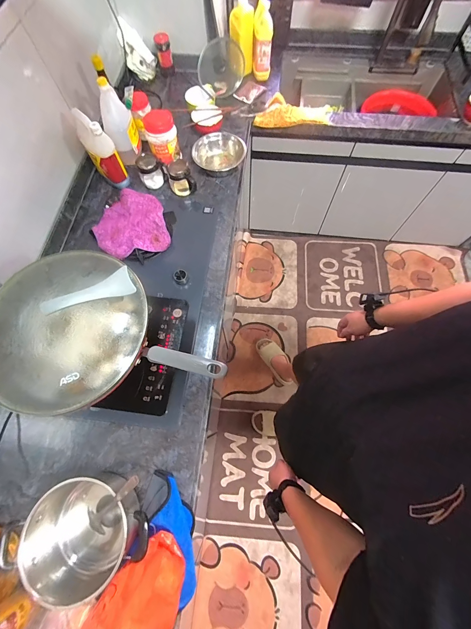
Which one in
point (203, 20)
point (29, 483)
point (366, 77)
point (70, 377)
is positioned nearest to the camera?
point (70, 377)

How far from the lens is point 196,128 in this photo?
3.430ft

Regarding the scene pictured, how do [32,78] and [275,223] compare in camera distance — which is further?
[275,223]

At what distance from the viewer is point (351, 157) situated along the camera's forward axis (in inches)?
47.79

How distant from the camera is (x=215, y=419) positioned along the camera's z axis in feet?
4.805

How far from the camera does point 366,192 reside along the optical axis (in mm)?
1411

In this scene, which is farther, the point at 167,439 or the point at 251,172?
the point at 251,172

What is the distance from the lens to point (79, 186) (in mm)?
961

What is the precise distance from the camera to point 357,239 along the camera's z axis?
172.8 cm

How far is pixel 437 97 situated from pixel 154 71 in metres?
1.300

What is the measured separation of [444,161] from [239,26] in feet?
3.336

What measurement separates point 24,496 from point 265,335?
122.0cm

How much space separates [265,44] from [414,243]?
1.334m

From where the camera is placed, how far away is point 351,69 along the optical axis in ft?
4.047

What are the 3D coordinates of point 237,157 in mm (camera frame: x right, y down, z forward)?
(9, -608, 1038)

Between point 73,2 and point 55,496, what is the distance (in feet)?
4.944

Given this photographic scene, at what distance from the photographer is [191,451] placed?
691 mm

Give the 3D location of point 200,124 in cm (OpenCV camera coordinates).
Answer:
(-13.6, -73.3, 103.6)

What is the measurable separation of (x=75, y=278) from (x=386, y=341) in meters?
0.629

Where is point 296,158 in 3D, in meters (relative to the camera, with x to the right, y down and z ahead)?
(0.287, -0.734, 1.262)

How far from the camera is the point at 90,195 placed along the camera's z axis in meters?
0.996

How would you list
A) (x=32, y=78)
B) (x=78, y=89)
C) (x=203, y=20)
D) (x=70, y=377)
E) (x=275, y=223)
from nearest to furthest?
(x=70, y=377), (x=32, y=78), (x=78, y=89), (x=203, y=20), (x=275, y=223)

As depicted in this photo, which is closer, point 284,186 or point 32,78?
point 32,78
